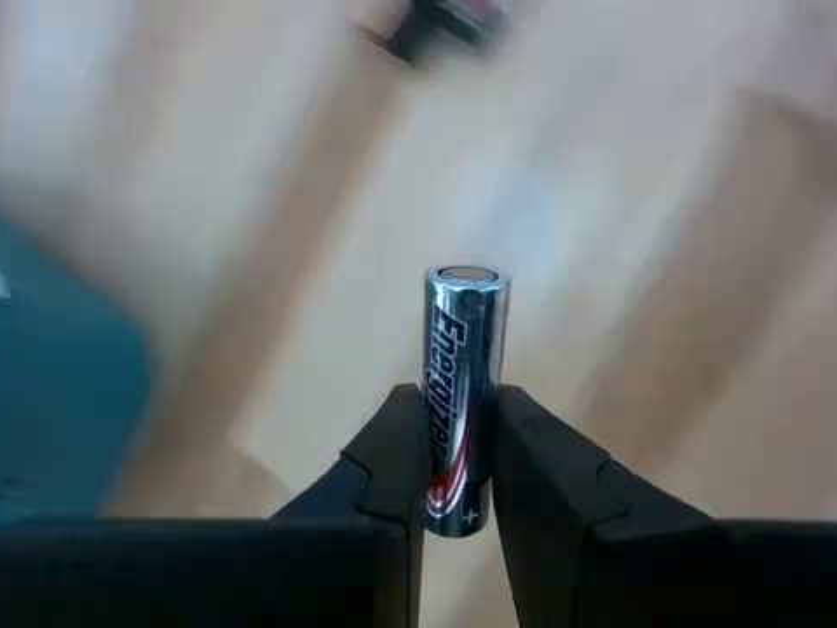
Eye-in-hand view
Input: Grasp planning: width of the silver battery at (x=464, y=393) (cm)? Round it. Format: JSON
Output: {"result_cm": 1}
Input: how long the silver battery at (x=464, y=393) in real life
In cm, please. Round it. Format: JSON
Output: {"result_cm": 5}
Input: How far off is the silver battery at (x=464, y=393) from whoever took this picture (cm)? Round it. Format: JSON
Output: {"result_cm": 9}
